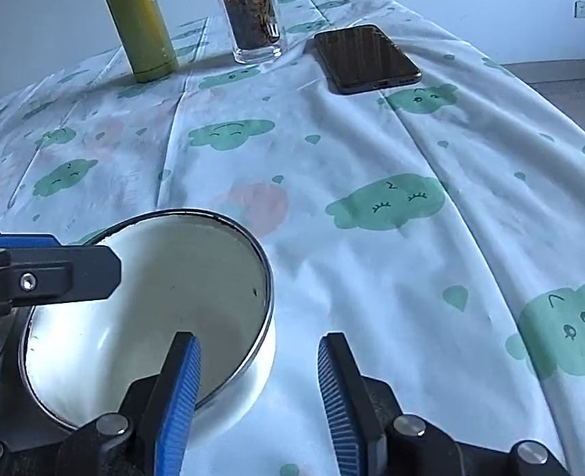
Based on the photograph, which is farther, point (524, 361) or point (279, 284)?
point (279, 284)

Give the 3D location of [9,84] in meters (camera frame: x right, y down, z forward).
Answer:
(-1.377, -0.765, 1.633)

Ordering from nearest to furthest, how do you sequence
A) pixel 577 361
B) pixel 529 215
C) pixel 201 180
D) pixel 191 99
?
pixel 577 361, pixel 529 215, pixel 201 180, pixel 191 99

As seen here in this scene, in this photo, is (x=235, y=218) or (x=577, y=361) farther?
(x=235, y=218)

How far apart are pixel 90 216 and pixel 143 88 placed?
243mm

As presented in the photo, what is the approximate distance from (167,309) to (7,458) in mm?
121

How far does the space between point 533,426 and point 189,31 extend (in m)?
0.696

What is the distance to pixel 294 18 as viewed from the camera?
1.829 feet

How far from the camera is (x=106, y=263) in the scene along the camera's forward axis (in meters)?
0.133

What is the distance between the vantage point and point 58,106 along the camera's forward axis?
0.501 m

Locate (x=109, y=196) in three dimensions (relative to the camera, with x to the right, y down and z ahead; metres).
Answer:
(-0.137, -0.032, 0.295)

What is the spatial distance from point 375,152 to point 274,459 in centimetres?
19.6

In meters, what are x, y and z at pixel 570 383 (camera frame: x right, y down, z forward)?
(0.113, 0.058, 0.136)

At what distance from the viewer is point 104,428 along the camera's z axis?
0.074 meters

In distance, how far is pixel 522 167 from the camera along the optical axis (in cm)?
23.2

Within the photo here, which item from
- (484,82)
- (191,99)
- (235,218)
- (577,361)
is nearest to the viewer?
(577,361)

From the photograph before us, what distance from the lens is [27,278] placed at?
10.3cm

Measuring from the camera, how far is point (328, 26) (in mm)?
494

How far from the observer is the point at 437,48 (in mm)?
379

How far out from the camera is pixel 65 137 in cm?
40.4

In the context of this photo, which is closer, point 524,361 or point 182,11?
point 524,361

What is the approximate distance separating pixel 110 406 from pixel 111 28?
1.857m

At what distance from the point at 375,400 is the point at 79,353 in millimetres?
131
